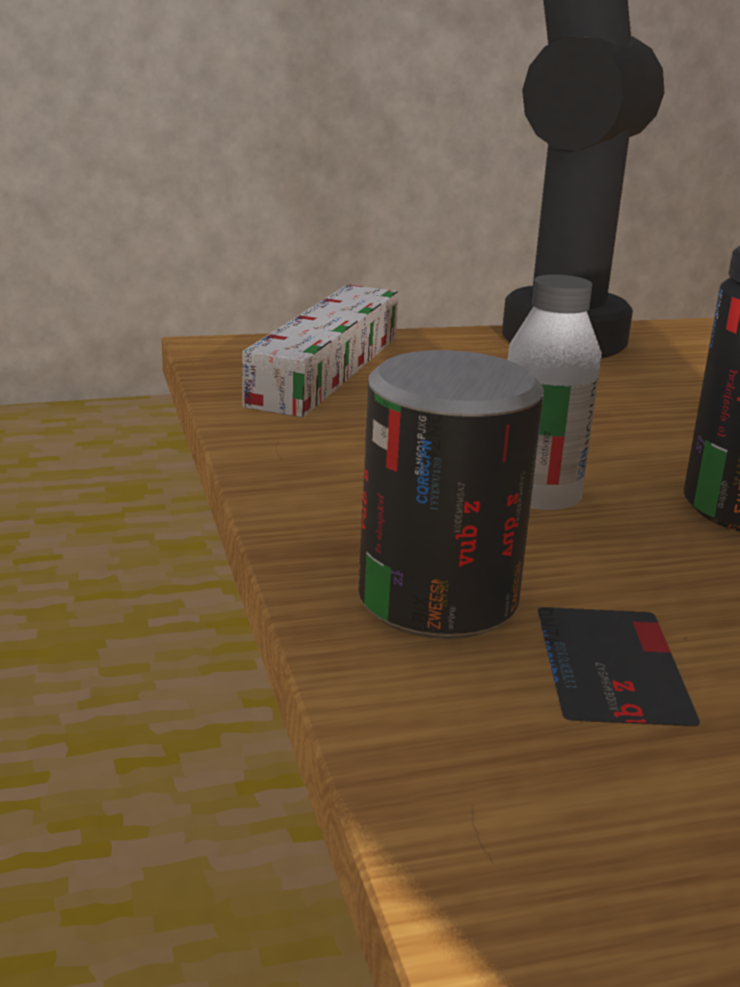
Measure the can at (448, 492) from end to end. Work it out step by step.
True size ≈ 12.6 cm
Edge pixels: (438, 637), (458, 351)
Size in pixels = √((458 − 438)² + (637 − 351)²) = 287 px
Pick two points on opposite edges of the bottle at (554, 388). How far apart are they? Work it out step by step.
True size ≈ 12.6 cm
Edge pixels: (554, 275), (554, 509)
Size in pixels = 509 − 275 = 234 px
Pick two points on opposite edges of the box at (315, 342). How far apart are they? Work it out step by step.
True size ≈ 6.0 cm
Edge pixels: (298, 315), (342, 383)
Size in pixels = √((342 − 298)² + (383 − 315)²) = 81 px
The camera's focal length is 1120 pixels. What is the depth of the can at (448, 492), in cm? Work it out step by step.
Depth = focal length × true size ÷ size in pixels = 1120 × 12.6 ÷ 287 = 49.2 cm
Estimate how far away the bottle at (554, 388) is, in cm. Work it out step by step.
Depth = focal length × true size ÷ size in pixels = 1120 × 12.6 ÷ 234 = 60.3 cm
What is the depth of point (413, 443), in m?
0.450
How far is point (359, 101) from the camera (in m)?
3.054
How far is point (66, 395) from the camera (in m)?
3.132
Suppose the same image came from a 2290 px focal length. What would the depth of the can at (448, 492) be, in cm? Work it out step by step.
Depth = focal length × true size ÷ size in pixels = 2290 × 12.6 ÷ 287 = 100.5 cm
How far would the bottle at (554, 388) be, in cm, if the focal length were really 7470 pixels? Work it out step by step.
Depth = focal length × true size ÷ size in pixels = 7470 × 12.6 ÷ 234 = 402.2 cm
